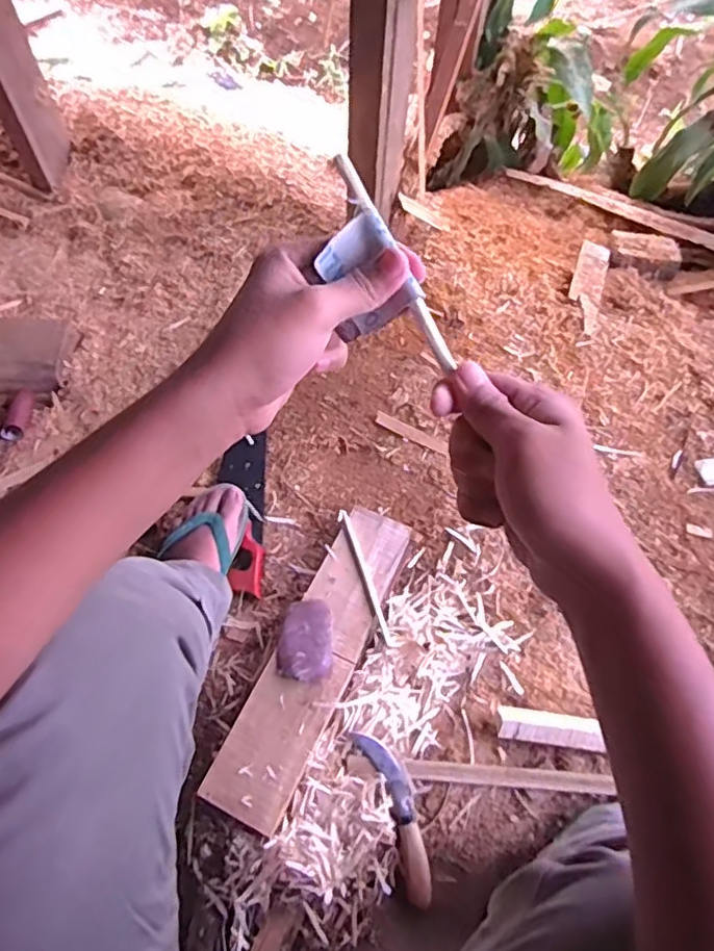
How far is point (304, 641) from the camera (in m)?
0.795
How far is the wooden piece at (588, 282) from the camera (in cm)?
121.6
